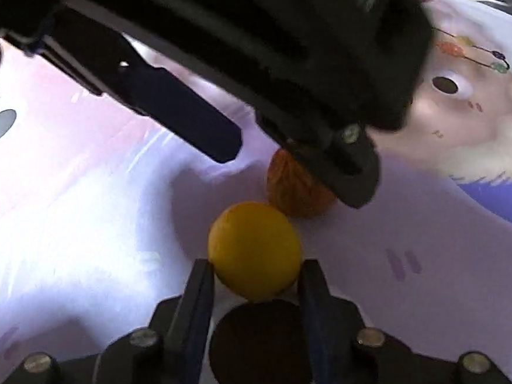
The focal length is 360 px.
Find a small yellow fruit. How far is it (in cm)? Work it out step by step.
Location: (255, 250)
Edge pixels: (228, 208), (280, 291)
Apparent size = sqrt((280 - 228)^2 + (291 - 208)^2) = 98 px
Physical size ≈ 3.3 cm
Distance from the camera = focal length * physical size / apparent size = 360 * 3.3 / 98 = 12.1 cm
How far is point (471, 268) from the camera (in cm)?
12.6
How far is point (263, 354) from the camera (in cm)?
11.5
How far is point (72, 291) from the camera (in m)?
0.135
